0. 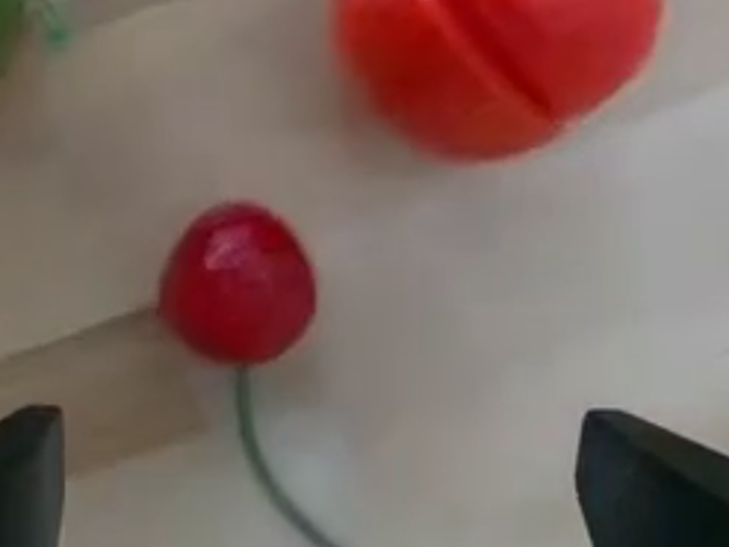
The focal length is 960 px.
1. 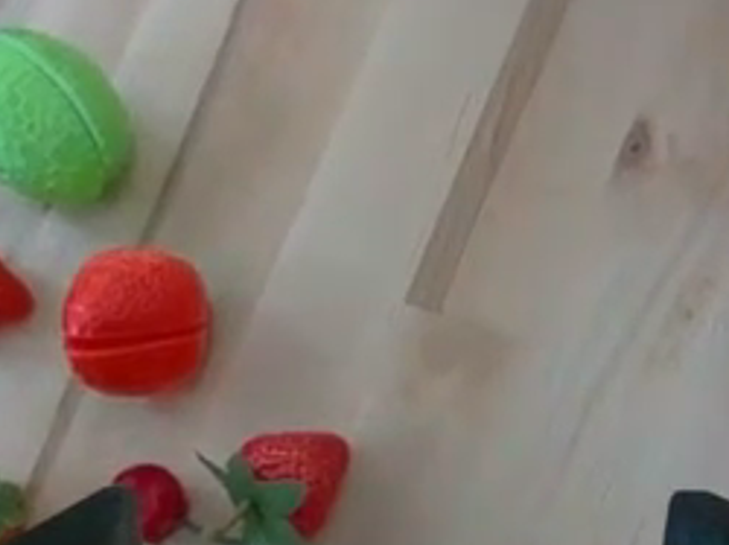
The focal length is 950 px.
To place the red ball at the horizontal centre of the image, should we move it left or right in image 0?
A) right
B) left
A
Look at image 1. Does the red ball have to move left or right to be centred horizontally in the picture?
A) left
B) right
B
